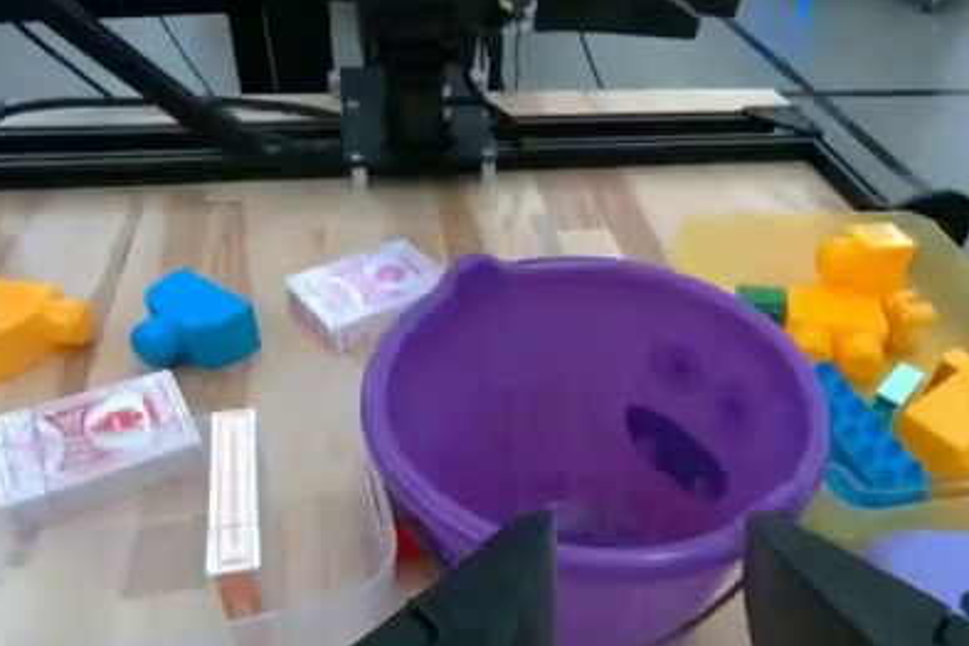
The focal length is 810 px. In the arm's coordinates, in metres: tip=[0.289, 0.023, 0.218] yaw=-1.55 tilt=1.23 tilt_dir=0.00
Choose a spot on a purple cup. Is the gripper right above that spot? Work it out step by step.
Purple cup: at (590, 462)
Going straight down, the gripper lands: below the picture
Error right in the picture ≈ 0.008 m
Error up in the picture ≈ 0.214 m
Picture right, in the arm's axes = (cos(yaw), sin(yaw)) = (cos(-1.55), sin(-1.55)) = (0.021, -1.000)
Picture up, in the arm's axes = (-sin(yaw), cos(yaw)) = (1.000, 0.021)
Move = error right * picture right + error up * picture up = 0.008 * (0.021, -1.000) + 0.214 * (1.000, 0.021) = (0.214, -0.004) m
New position = tip + move = (0.289, 0.023) + (0.214, -0.004) = (0.503, 0.019) m
Distance to move = sqrt(0.214^2 + (-0.004)^2) = 0.214 m
Lined up (within 0.02 m)? 0.214 >= 0.02, so no
